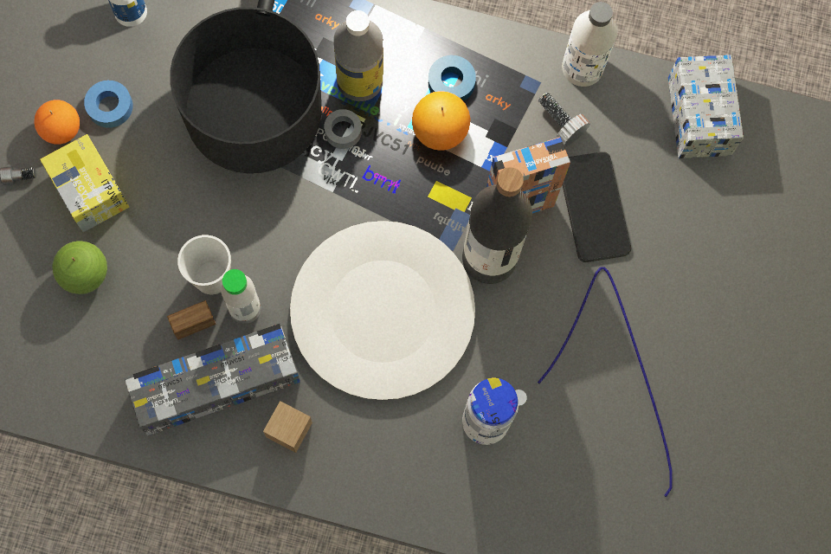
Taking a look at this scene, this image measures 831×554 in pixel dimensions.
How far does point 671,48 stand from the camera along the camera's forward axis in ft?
9.166

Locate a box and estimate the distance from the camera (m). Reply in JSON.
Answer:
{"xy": [211, 380], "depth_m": 1.661}

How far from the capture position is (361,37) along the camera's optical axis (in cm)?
170.0

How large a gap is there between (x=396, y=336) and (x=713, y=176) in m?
0.505

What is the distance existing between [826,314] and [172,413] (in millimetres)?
887

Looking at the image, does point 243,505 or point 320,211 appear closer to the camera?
point 320,211

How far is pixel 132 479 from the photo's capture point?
2.504 m

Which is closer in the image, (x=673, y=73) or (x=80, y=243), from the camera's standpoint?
(x=80, y=243)

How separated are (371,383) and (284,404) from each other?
0.122 metres

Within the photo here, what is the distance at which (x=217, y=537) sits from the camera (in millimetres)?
2476

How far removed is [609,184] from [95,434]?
0.776 metres

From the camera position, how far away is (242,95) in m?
1.839

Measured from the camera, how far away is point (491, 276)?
1.740m

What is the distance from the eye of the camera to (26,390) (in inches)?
67.54

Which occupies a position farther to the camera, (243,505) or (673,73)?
(243,505)

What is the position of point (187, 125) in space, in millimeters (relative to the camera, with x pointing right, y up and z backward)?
(-307, 203, -1743)

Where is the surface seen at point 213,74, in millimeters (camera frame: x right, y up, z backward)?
(-288, 289, -1847)

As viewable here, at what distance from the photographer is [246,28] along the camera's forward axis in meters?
1.806
